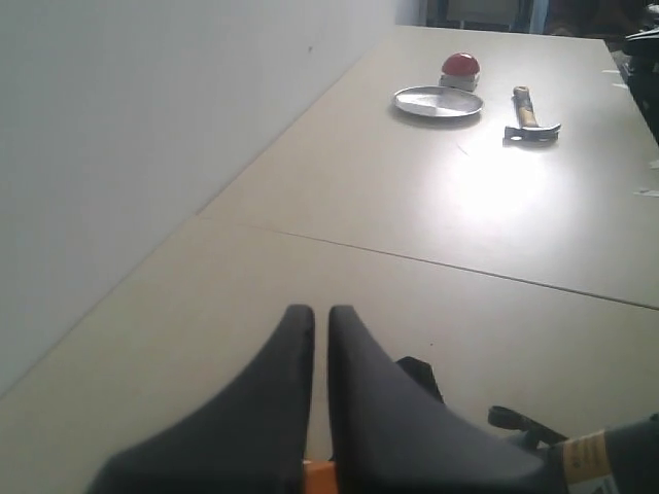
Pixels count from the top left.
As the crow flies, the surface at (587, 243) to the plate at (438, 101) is 52 centimetres.
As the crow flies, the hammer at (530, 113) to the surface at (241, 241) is 65 centimetres.
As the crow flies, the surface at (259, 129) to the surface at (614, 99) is 75 centimetres.
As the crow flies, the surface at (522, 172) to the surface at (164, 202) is 55 centimetres.
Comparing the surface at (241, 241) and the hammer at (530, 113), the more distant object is the hammer at (530, 113).
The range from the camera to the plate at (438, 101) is 108 centimetres.
